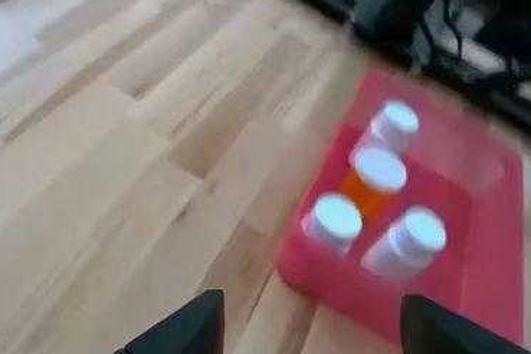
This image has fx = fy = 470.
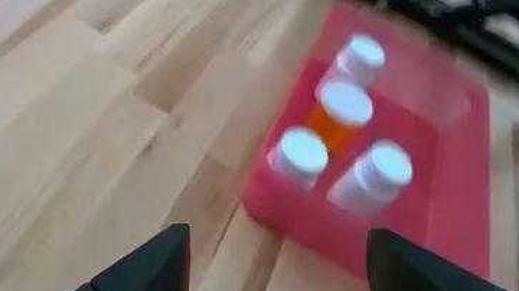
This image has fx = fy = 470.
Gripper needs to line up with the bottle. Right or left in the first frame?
right
